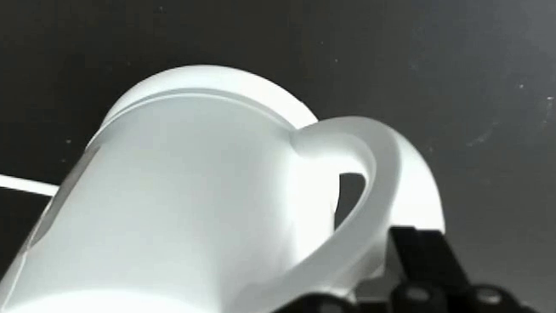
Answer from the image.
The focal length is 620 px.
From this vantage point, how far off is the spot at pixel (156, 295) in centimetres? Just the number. 17.9
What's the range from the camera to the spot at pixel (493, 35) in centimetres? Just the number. 30.0
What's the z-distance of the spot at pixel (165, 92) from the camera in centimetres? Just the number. 30.7
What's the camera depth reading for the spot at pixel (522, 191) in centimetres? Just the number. 33.7
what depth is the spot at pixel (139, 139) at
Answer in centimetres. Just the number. 25.8
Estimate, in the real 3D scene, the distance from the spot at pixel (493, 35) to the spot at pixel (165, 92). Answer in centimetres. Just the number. 16.0
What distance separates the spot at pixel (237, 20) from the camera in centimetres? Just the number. 31.0
